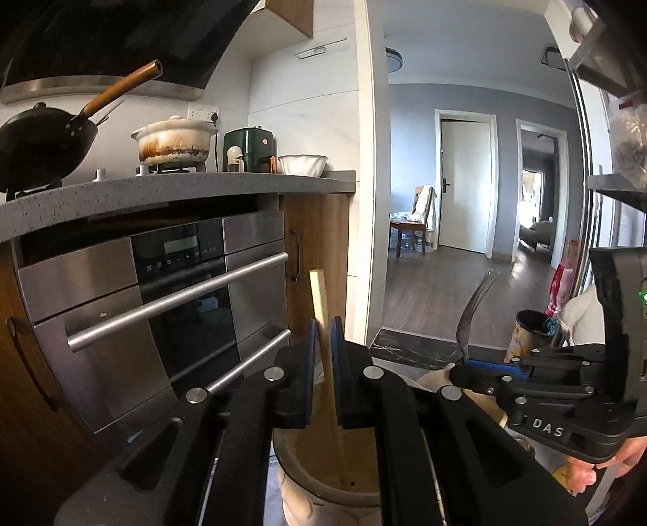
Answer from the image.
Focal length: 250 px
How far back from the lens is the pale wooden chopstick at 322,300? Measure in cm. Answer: 12.1 cm
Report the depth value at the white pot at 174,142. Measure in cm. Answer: 50.5 cm
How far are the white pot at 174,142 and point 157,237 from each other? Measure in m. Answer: 0.339 m
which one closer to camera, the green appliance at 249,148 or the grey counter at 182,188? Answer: the grey counter
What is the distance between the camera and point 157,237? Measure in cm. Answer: 33.8 cm
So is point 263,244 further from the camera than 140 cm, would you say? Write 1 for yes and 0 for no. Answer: 0
